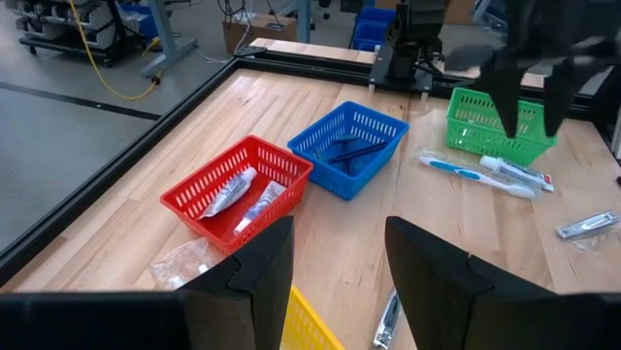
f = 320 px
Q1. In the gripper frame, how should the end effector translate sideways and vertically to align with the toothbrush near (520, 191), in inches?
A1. 10.8 right, 4.3 down

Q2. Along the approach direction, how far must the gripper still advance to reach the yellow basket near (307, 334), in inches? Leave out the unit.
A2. 4.1

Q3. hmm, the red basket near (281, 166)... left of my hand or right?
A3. left

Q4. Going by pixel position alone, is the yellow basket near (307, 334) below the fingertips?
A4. yes

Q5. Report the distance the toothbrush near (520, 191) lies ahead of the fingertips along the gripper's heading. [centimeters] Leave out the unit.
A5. 30.3

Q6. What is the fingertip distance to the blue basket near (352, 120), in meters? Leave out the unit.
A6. 0.415

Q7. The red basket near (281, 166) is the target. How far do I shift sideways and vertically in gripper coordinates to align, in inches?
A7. 2.1 left, 2.9 down

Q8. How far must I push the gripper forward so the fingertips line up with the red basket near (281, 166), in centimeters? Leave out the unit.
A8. 30.2

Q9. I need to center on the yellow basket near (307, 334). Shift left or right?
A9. left

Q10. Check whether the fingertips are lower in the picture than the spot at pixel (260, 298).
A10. no

